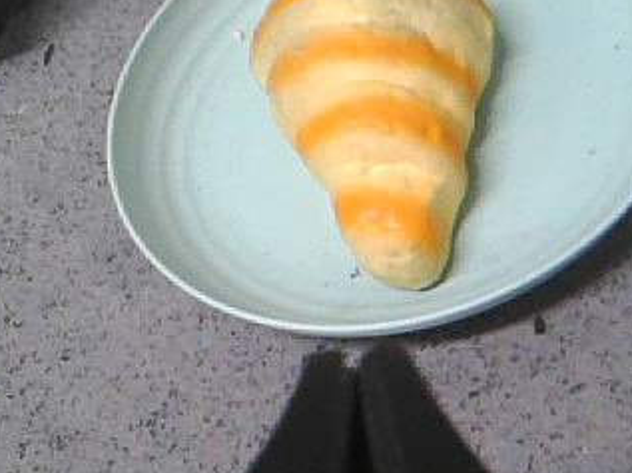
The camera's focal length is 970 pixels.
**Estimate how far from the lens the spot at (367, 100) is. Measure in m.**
0.294 m.

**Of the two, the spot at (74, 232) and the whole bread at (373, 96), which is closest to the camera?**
The whole bread at (373, 96).

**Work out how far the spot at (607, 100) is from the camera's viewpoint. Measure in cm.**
31.0 cm.

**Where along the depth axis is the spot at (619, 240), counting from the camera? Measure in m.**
0.287 m.

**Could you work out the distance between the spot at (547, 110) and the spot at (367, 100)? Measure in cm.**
6.5 cm.

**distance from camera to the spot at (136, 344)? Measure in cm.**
32.3 cm.

